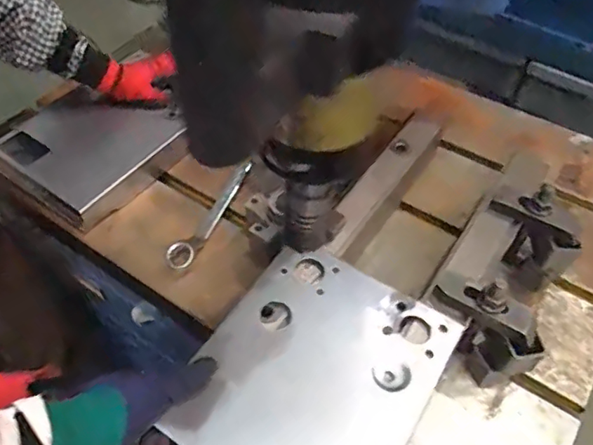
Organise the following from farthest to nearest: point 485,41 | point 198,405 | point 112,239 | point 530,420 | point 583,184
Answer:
point 485,41, point 583,184, point 112,239, point 530,420, point 198,405

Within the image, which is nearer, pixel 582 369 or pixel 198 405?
pixel 198 405

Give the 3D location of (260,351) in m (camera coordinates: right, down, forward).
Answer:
(-0.036, 0.125, 0.512)

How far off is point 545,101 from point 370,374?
100.1 cm

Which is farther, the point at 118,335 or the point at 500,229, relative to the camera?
the point at 118,335

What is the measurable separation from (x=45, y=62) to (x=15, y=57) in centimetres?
3.9

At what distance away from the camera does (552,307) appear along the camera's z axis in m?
0.658

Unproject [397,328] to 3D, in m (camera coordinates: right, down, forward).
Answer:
(0.100, 0.106, 0.536)

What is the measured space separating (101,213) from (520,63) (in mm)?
977

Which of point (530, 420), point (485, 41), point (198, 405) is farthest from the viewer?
point (485, 41)

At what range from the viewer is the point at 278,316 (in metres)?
0.540

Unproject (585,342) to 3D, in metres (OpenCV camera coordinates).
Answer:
(0.332, 0.139, 0.635)

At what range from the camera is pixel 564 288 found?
67.7 cm

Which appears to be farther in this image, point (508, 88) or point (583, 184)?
point (508, 88)

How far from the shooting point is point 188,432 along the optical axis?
0.462m

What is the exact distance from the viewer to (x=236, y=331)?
20.66 inches

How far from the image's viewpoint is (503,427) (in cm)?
57.2

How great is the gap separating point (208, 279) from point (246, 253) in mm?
59

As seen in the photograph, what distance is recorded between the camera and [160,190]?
0.742m

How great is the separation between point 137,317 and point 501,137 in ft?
1.961

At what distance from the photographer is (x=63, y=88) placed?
0.849 m

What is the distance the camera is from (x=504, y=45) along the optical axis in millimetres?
1203

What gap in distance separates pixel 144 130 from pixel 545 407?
62.3 cm
